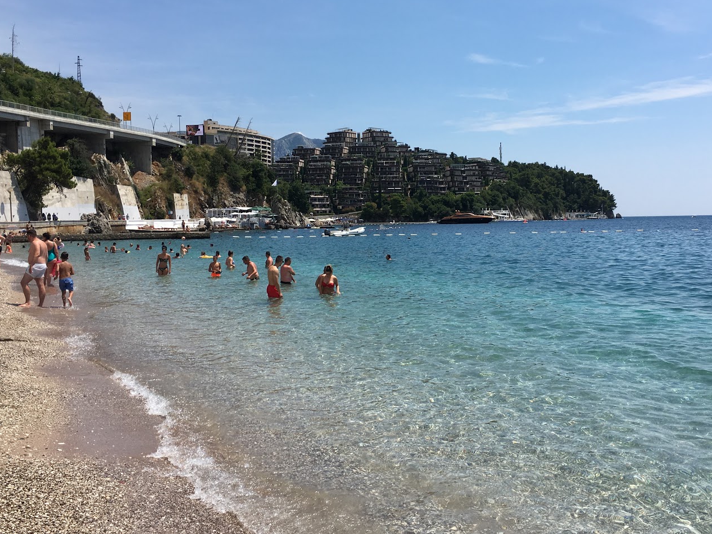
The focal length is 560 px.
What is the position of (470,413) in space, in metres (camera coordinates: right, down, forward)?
(1.56, 1.99, 7.64)

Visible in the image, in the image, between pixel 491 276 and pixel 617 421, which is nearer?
pixel 617 421

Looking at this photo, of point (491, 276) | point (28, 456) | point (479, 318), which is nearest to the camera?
point (28, 456)

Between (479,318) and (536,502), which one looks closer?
(536,502)

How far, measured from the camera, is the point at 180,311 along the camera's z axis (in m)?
17.3

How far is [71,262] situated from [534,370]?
3643 centimetres

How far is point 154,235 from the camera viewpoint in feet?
242

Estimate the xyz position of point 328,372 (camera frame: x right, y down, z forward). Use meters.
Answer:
(-0.47, 1.83, 9.99)

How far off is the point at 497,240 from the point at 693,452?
67.8 metres

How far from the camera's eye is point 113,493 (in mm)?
5306

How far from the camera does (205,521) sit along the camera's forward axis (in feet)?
16.1

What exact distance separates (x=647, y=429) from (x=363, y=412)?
3.64 metres

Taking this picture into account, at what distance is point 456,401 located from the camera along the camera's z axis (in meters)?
8.18

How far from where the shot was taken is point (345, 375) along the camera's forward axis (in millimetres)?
9760

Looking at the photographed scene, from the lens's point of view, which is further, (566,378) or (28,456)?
(566,378)

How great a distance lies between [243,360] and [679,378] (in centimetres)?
767

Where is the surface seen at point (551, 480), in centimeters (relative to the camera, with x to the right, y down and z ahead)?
(199, 216, 570)

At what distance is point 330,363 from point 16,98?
287 feet

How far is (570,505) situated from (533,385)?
3732 millimetres

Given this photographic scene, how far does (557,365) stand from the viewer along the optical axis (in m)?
10.0

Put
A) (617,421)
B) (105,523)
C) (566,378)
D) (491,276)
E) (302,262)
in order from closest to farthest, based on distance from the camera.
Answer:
(105,523) → (617,421) → (566,378) → (491,276) → (302,262)

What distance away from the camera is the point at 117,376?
9.82 meters

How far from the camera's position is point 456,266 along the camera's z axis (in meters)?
33.1
